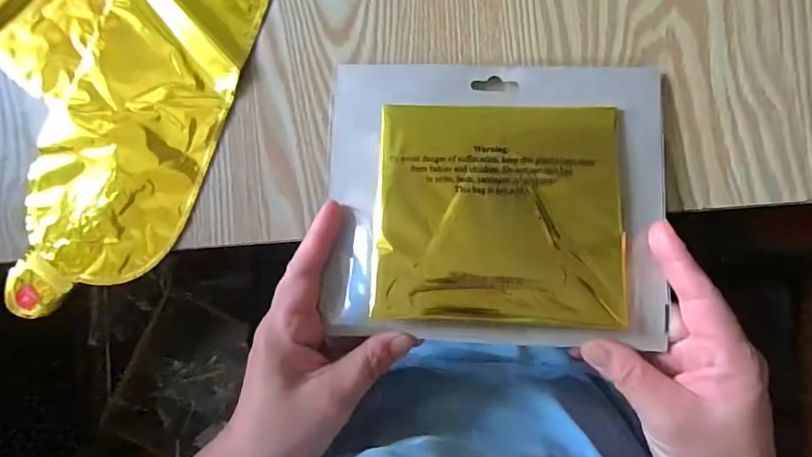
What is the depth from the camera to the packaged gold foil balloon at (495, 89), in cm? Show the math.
Edges: (328, 194), (664, 194)
Actual span across the line of sight ~ 19.3 cm
Span in pixels = 664 - 328 = 336 px
Focal length ~ 500 px
Depth = focal length * actual span / span in pixels = 500 * 19.3 / 336 = 28.7 cm
